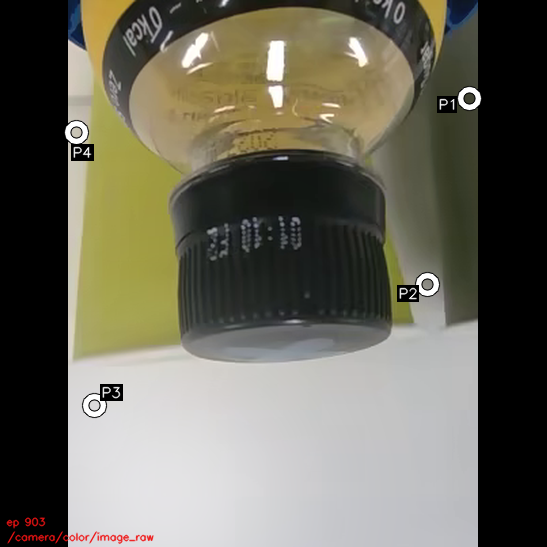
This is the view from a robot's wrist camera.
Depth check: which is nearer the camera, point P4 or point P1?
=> Point P1.
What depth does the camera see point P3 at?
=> 39.5 cm.
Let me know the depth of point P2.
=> 45.0 cm.
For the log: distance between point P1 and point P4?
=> 31.3 cm.
